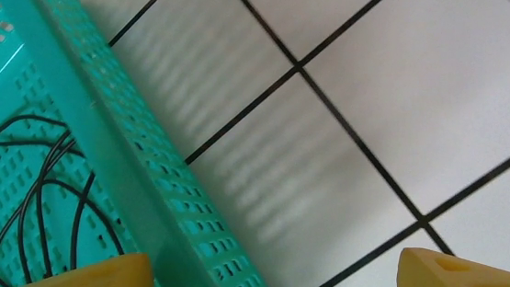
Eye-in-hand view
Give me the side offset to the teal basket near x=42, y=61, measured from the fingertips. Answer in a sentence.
The lateral offset of the teal basket near x=42, y=61 from the gripper fingertips is 8.4 cm to the left.
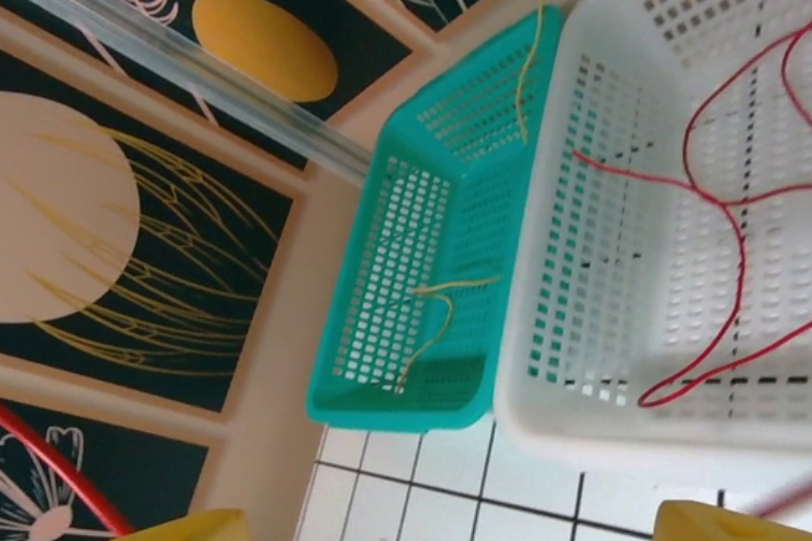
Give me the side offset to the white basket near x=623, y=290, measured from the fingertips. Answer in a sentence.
The lateral offset of the white basket near x=623, y=290 from the gripper fingertips is 12.6 cm to the right.
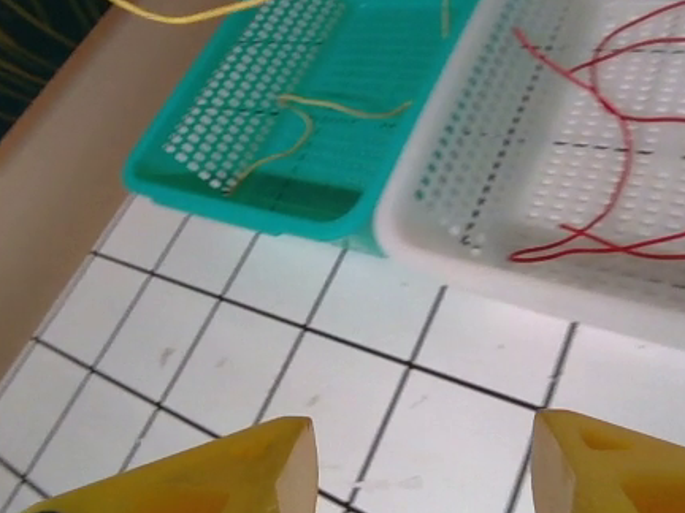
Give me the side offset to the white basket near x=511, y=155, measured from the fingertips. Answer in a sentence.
The lateral offset of the white basket near x=511, y=155 from the gripper fingertips is 7.3 cm to the right.
